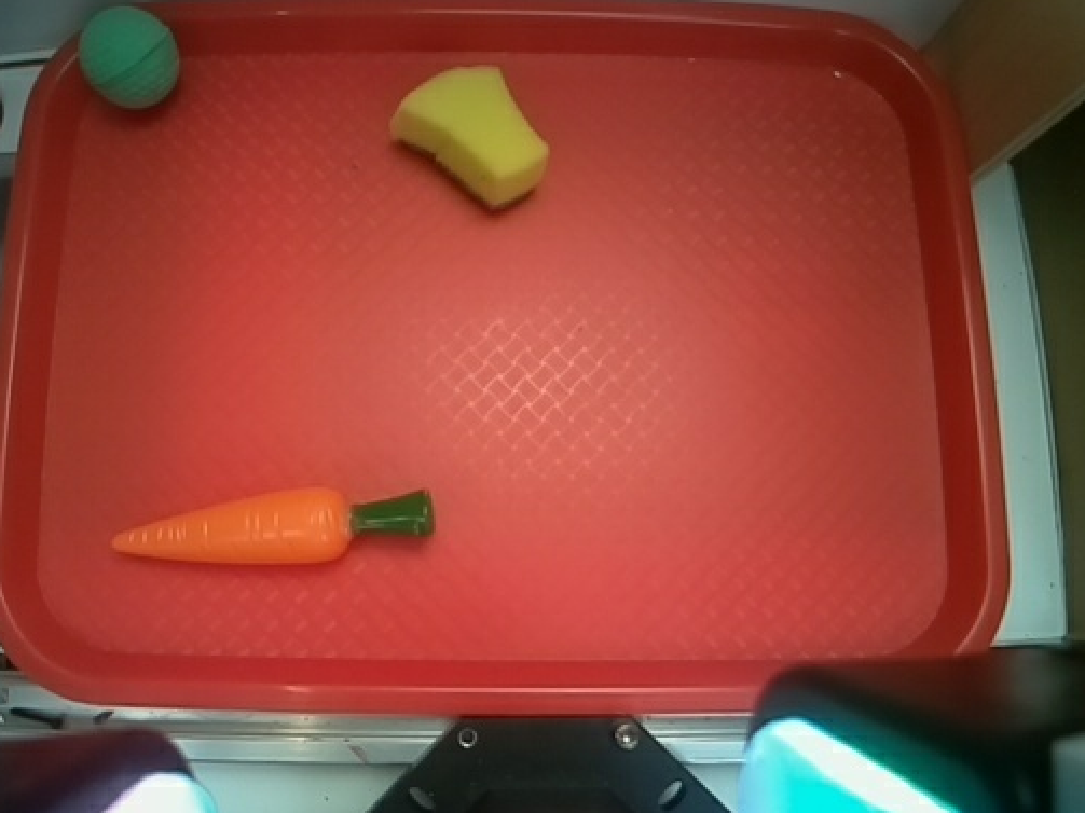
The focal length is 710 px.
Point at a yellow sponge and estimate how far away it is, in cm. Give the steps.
Position in the image: (471, 136)
Endpoints: (418, 84), (542, 174)
Apparent span = √((542 - 418)² + (174 - 84)²) = 153 px
Actual span ≈ 6.2 cm
Depth = focal length × actual span / apparent span = 710 × 6.2 / 153 = 28.8 cm
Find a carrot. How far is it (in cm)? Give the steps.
Position in the image: (244, 529)
Endpoints: (112, 541), (435, 517)
Apparent span = √((435 - 112)² + (541 - 517)²) = 324 px
Actual span ≈ 12.6 cm
Depth = focal length × actual span / apparent span = 710 × 12.6 / 324 = 27.6 cm
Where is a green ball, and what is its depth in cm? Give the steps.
Position in the image: (130, 59)
Endpoints: (91, 18), (167, 94)
Apparent span = √((167 - 91)² + (94 - 18)²) = 107 px
Actual span ≈ 4.3 cm
Depth = focal length × actual span / apparent span = 710 × 4.3 / 107 = 28.5 cm
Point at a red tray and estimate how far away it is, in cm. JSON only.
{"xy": [697, 391], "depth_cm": 28.5}
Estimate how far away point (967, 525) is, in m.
0.274
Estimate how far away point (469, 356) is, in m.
0.286
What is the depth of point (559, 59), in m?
0.296
